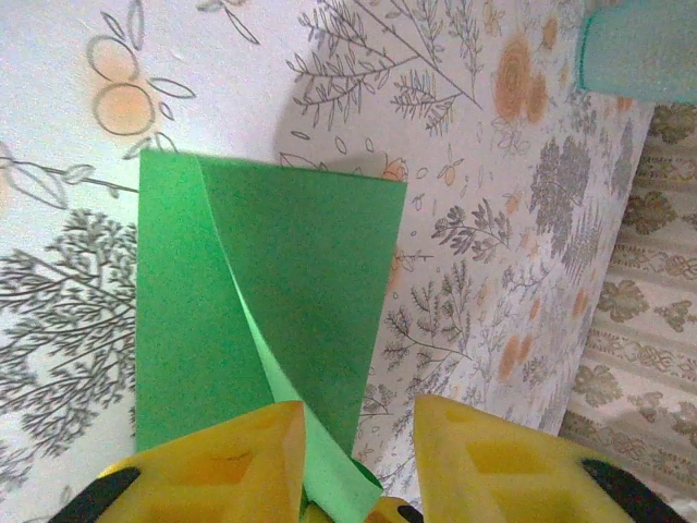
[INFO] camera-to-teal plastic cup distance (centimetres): 28
